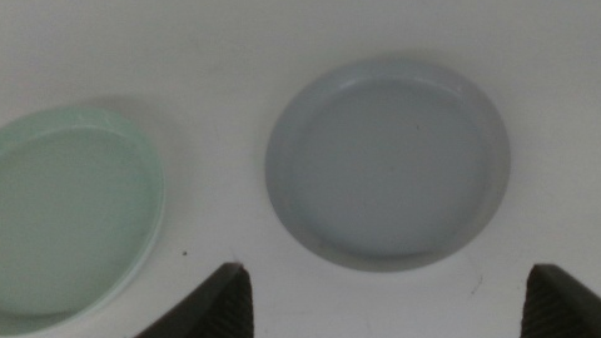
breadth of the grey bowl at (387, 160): 18cm
